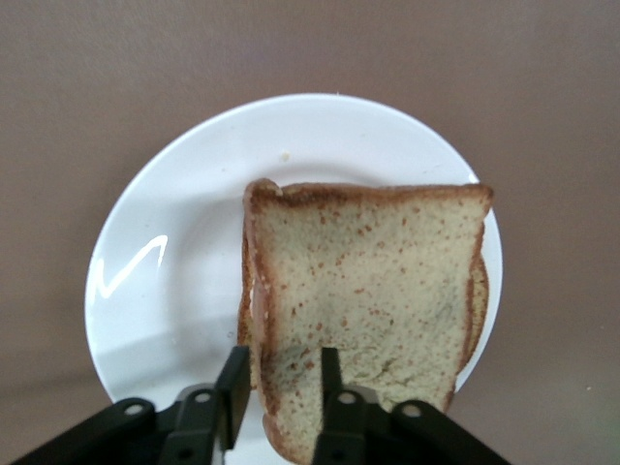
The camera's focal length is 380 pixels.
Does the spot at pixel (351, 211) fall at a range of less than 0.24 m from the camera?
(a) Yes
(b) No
a
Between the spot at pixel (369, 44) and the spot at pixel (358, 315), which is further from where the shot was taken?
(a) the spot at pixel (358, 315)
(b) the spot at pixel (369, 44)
b
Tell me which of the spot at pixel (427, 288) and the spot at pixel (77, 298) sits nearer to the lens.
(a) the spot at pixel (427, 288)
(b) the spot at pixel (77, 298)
a
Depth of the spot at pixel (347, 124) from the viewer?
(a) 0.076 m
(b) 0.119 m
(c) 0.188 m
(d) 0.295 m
c
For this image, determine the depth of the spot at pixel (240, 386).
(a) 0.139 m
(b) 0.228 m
a
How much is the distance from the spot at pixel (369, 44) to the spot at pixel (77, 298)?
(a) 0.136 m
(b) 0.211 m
b
